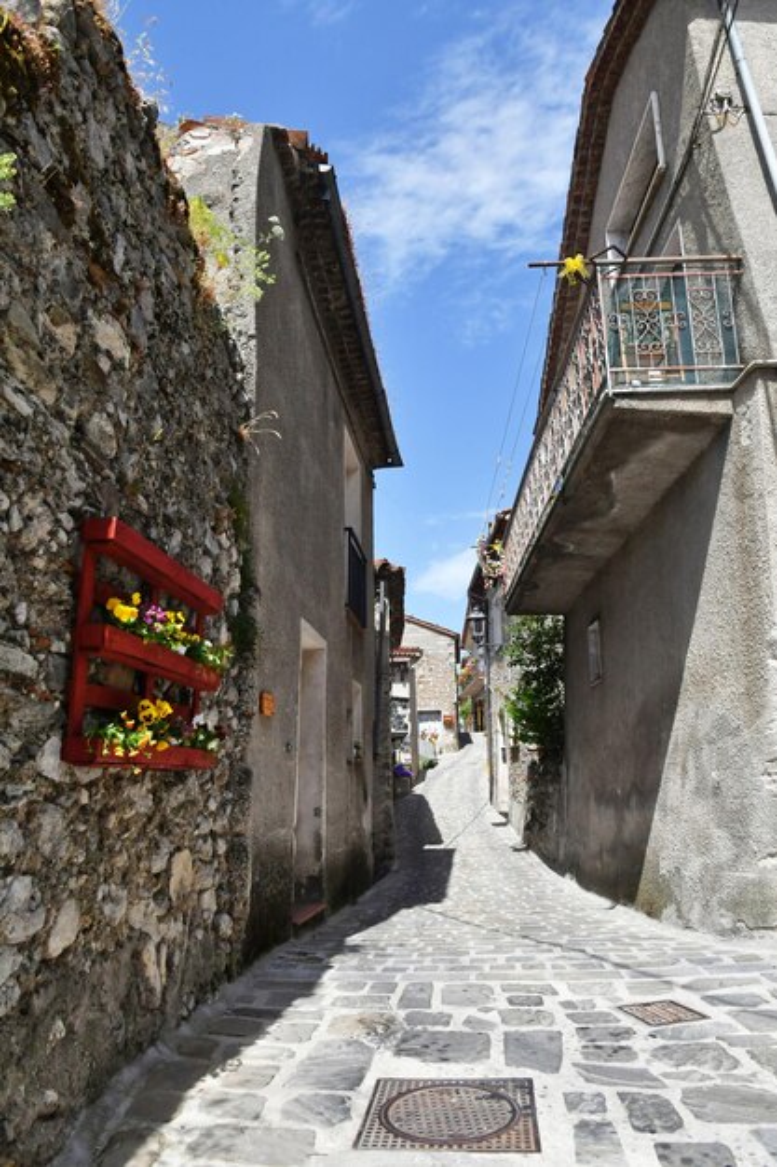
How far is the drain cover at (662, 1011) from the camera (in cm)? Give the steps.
Edge pixels: (620, 1008), (705, 1018)
Real span ≈ 38.4 cm
Apparent span = √((705 − 620)² + (1018 − 1008)²) = 86 px
Focal length ≈ 840 px
Depth = focal length × real span / apparent span = 840 × 38.4 / 86 = 375.1 cm
